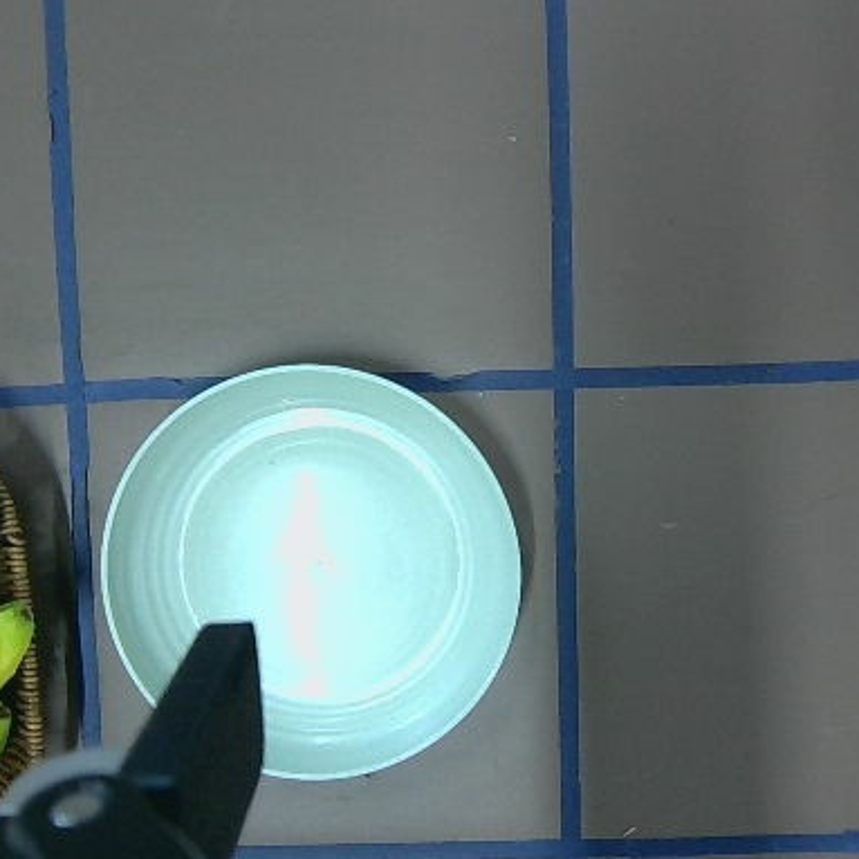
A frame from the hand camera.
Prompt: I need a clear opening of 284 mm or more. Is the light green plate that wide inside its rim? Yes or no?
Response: no

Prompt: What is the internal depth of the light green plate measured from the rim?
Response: about 19 mm

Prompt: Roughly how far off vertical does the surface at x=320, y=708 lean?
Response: about 76 deg

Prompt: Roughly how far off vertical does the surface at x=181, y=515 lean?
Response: about 72 deg

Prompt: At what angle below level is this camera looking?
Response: about 82 deg

